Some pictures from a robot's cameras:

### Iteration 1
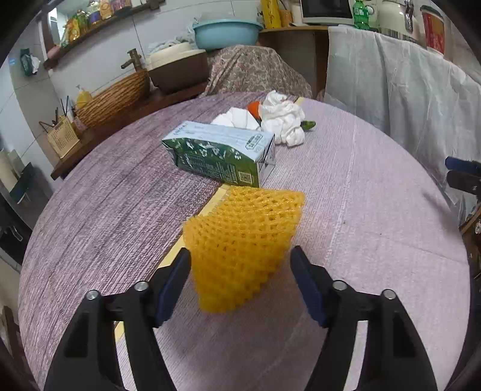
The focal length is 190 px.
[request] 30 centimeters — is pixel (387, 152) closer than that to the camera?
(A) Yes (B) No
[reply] (A) Yes
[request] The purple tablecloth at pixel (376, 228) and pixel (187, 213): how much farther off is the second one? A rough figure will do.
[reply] 5 centimeters
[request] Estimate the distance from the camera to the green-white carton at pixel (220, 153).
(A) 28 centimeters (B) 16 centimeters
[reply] (B) 16 centimeters
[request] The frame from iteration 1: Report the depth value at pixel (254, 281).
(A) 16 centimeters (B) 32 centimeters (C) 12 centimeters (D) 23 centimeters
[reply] (C) 12 centimeters
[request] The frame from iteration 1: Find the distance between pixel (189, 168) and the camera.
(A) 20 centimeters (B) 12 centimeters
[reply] (A) 20 centimeters

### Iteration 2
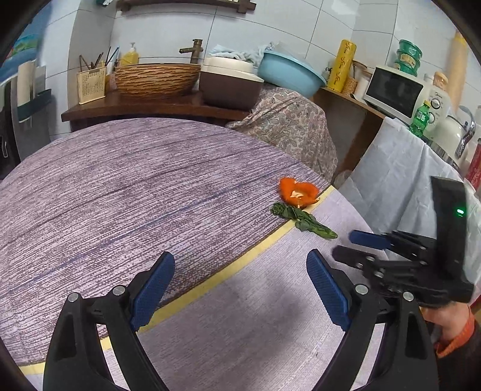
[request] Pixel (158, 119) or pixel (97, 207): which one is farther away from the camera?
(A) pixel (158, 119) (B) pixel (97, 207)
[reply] (A) pixel (158, 119)
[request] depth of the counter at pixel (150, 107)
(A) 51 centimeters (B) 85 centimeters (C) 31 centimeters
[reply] (A) 51 centimeters
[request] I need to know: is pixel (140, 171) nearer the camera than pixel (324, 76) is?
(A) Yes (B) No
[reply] (A) Yes
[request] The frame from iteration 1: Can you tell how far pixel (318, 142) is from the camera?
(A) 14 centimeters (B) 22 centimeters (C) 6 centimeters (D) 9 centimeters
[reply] (B) 22 centimeters
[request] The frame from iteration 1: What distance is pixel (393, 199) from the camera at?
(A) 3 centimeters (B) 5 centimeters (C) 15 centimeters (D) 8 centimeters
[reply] (C) 15 centimeters
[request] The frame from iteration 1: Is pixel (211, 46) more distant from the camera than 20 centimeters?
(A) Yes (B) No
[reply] (A) Yes
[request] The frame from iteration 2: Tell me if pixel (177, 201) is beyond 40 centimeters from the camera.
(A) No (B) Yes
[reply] (A) No
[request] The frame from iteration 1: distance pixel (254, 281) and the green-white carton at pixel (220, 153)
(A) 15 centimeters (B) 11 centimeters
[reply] (B) 11 centimeters
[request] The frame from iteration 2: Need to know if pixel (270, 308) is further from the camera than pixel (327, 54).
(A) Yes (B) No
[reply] (B) No
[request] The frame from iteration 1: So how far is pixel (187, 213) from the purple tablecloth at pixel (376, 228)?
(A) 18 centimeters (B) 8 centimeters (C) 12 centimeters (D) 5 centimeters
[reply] (A) 18 centimeters
